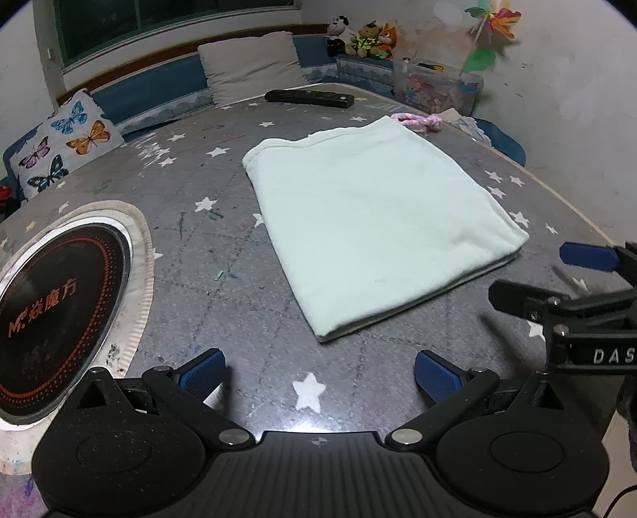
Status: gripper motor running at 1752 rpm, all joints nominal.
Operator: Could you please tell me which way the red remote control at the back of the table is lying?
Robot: The remote control at the back is black rather than red, and it lies roughly sideways across the view.
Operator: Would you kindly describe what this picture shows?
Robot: A black gripper with blue tips faces a folded pale cloth on a table, with a round cooktop on the left and cushions, soft toys and a pinwheel in the background.
Operator: Please tell me the depth of pixel column 259, row 305 as seen from the camera.
Robot: Roughly 19.0 centimeters
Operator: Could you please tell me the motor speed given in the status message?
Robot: 1752 rpm
Operator: distance from camera to the pale mint-green garment at pixel column 370, row 223?
Robot: Roughly 21.2 centimeters
Operator: What's the distance to the grey star-patterned table at pixel column 239, row 319 from the camera position?
Robot: Roughly 18.4 centimeters
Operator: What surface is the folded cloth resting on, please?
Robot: A grey table covering with white stars
